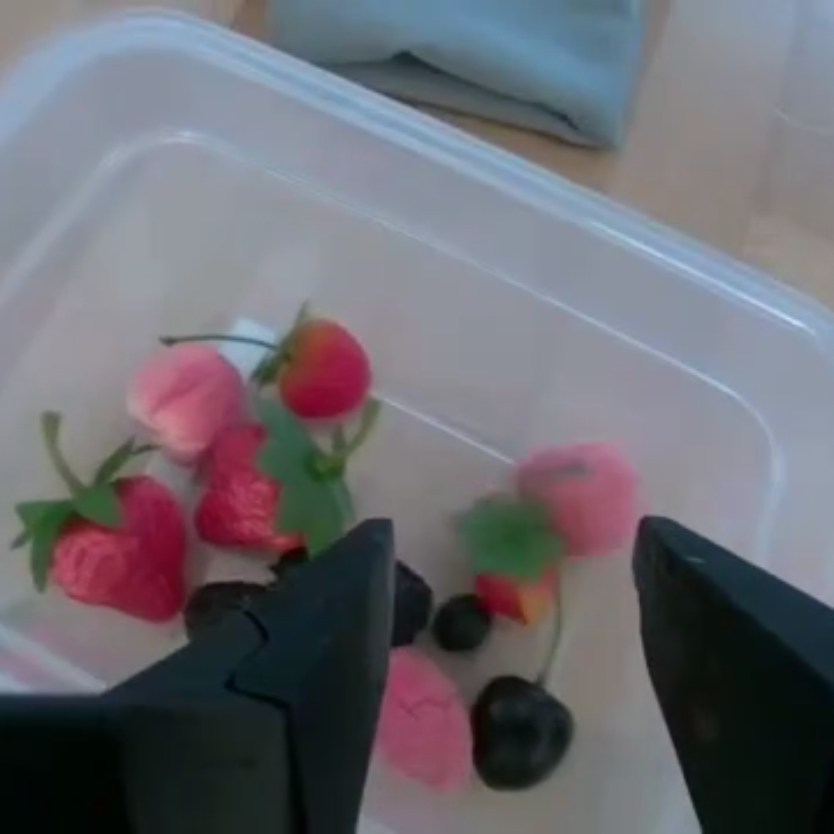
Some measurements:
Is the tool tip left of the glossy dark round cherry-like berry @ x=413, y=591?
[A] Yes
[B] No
B
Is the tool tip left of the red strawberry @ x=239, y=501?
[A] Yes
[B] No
B
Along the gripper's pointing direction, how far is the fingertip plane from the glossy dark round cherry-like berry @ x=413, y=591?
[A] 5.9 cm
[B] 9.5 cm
A
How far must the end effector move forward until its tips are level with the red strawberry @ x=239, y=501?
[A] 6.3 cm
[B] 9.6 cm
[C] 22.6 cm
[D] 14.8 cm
A
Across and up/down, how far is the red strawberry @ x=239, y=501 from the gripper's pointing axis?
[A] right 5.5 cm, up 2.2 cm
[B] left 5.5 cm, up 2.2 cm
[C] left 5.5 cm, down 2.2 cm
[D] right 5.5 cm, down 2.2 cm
C
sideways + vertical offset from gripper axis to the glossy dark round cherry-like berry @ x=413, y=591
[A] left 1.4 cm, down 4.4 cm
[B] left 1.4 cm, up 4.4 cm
A
